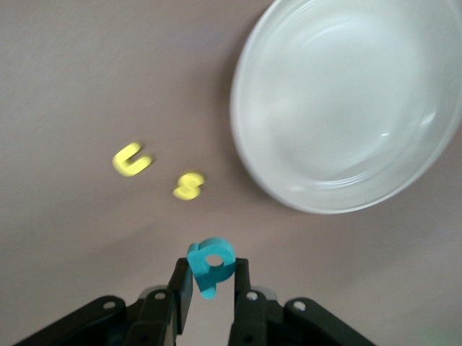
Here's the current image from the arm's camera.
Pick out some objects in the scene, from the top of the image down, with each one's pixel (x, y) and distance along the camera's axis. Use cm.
- white bowl: [338, 106]; 24.2 cm
- yellow letter: [122, 161]; 22.8 cm
- yellow letter: [188, 188]; 24.5 cm

